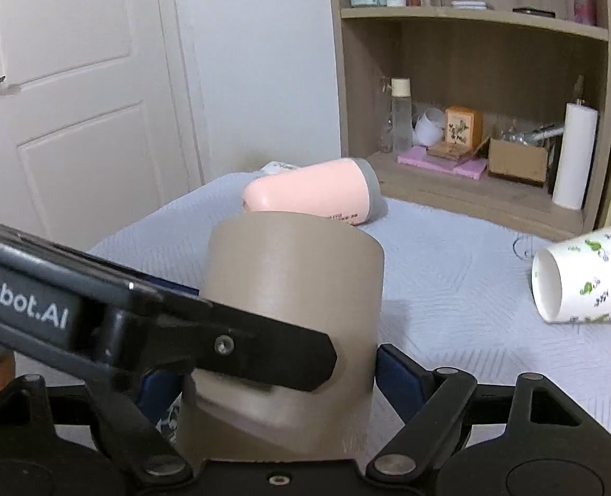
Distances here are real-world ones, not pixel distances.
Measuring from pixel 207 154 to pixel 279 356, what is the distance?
1.531 m

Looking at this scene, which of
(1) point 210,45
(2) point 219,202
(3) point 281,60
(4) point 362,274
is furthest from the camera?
(1) point 210,45

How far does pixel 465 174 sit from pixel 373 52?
0.307 m

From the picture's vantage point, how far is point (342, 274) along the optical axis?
0.389ft

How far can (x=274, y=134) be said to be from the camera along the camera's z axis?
4.249 feet

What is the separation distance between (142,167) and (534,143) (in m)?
1.238

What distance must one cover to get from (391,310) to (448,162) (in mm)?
545

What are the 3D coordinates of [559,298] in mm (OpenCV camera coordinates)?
(168, 31, 216)

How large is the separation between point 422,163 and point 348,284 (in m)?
0.677

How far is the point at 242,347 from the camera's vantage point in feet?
0.304

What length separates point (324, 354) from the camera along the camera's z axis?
9.9 cm

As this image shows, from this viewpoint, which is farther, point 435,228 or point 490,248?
point 435,228

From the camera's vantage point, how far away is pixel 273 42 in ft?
3.651

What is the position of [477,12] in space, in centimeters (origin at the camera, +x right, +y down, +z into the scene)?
(27.0, -36.2, 47.9)

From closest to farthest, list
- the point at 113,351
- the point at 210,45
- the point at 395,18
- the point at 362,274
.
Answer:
the point at 113,351, the point at 362,274, the point at 395,18, the point at 210,45

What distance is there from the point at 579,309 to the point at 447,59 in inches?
29.24

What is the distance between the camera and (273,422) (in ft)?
0.330

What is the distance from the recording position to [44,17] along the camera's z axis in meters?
0.845

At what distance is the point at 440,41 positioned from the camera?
0.758 m

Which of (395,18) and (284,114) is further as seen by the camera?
(284,114)

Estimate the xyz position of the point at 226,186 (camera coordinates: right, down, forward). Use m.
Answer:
(-0.098, -0.078, 0.479)

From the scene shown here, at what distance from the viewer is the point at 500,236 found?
33.7 cm

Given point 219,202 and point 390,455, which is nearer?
point 390,455
